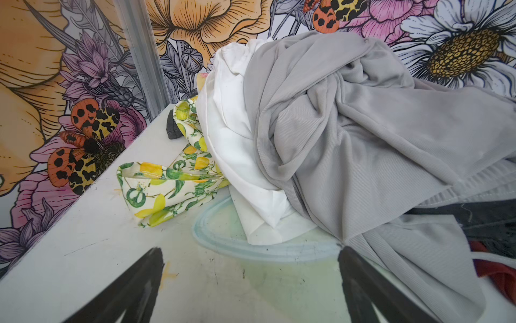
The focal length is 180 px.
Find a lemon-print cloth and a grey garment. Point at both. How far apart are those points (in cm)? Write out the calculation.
Lemon-print cloth: at (162, 191), depth: about 17.1 cm
Grey garment: at (439, 276), depth: about 16.6 cm
Gap across the image: about 26.7 cm
Depth gap = 17.1 - 16.6 = 0.5 cm
Straight-line distance = sqrt(gap across the image^2 + depth gap^2) = sqrt(26.7^2 + 0.5^2) = 26.7 cm
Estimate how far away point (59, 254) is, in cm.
19.0
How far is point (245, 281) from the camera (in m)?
0.177
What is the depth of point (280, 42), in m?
0.253
